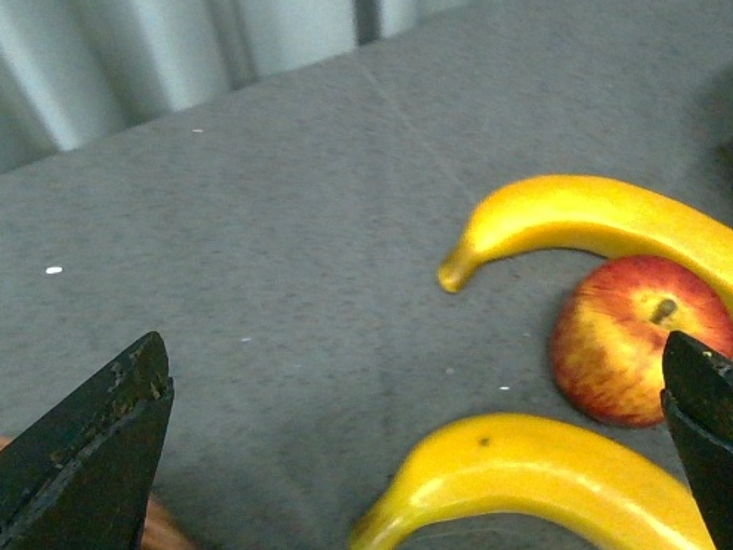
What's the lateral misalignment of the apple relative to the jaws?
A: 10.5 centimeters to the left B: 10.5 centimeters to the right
B
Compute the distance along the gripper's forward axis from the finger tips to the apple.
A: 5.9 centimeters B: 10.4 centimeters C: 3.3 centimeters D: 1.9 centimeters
B
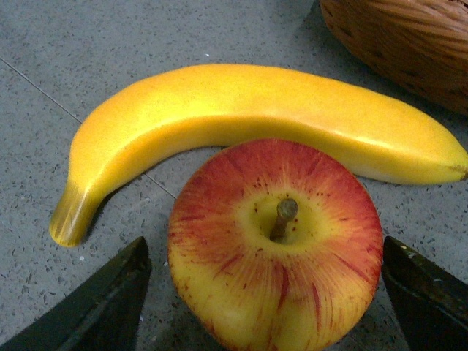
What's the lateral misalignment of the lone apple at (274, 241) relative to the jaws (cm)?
0.3 centimeters to the right.
